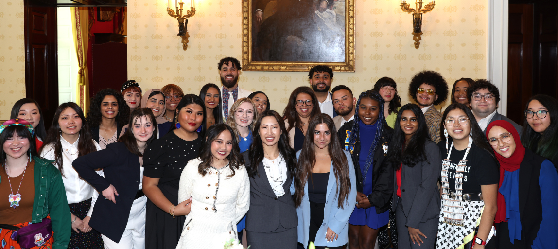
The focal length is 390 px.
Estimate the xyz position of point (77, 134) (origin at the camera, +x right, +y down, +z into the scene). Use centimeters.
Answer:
(-180, 9, 344)

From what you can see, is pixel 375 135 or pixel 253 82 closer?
pixel 375 135

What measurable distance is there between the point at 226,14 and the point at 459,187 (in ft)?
14.2

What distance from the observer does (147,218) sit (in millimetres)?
3264

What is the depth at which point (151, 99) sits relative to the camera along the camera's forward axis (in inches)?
170

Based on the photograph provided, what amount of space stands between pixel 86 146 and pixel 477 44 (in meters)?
5.41

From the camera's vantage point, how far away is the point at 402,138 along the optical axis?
329 cm

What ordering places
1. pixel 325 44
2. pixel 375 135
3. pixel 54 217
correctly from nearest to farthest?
pixel 54 217 → pixel 375 135 → pixel 325 44

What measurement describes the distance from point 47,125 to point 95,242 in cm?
374

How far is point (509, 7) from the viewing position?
6.03m

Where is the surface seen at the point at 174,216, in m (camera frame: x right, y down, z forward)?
(-0.81, 0.71, 3.02)

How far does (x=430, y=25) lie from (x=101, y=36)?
6.77 metres

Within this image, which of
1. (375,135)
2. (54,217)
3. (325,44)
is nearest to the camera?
(54,217)

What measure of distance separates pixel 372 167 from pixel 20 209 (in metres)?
2.78

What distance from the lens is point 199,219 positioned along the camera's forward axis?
2.84 metres

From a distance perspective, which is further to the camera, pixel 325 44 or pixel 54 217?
pixel 325 44

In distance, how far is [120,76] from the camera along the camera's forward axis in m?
7.38

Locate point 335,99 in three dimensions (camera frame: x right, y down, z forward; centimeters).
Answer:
(62, -28, 432)

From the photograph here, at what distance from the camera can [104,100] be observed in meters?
3.93

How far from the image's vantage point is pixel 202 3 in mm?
5975

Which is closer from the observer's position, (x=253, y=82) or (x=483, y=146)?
(x=483, y=146)

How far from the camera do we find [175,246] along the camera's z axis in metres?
3.17

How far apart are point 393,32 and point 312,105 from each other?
2.53 metres
